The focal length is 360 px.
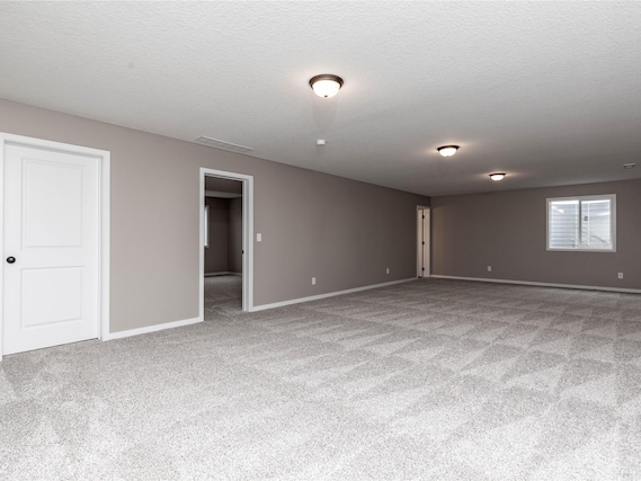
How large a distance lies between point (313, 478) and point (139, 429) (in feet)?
3.62

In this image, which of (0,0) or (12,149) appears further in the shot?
(12,149)

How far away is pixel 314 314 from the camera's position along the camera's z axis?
17.6 ft

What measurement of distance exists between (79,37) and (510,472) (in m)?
3.54

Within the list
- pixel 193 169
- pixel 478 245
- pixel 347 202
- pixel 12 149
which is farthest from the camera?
pixel 478 245

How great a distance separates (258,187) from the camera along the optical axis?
5695 millimetres

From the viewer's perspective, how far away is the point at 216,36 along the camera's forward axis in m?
2.36

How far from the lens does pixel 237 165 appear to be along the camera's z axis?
5380 millimetres

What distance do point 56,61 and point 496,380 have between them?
4151mm

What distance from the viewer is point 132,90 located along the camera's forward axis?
3.18 m

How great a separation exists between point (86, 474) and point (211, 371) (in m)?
1.38

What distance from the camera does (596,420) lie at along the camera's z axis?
7.57 feet

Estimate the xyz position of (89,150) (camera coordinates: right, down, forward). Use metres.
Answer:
(-2.50, -0.98, 3.86)

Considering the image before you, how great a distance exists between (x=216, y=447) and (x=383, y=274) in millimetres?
7003

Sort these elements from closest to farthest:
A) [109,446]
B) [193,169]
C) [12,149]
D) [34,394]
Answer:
1. [109,446]
2. [34,394]
3. [12,149]
4. [193,169]

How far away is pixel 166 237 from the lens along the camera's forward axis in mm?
4553

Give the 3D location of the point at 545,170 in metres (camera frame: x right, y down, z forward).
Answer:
(4.09, -1.27, 6.79)

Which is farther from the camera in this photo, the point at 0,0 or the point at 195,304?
the point at 195,304

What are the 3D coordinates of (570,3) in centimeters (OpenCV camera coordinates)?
(138, -131, 207)

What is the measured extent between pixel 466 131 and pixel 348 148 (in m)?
1.56

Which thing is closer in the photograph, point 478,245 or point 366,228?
point 366,228

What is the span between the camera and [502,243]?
9432 millimetres

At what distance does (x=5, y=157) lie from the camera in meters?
3.37
